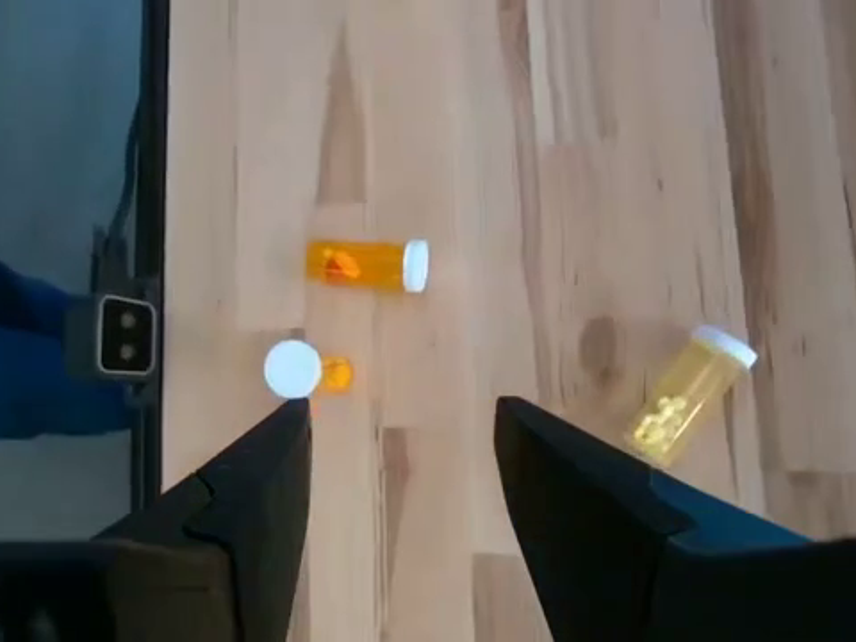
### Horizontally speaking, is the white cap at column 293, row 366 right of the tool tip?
No

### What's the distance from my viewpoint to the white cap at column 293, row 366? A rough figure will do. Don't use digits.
Twenty-six centimetres

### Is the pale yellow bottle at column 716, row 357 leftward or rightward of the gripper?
Right

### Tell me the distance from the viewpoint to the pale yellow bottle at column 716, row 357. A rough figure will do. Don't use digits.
Twenty-five centimetres

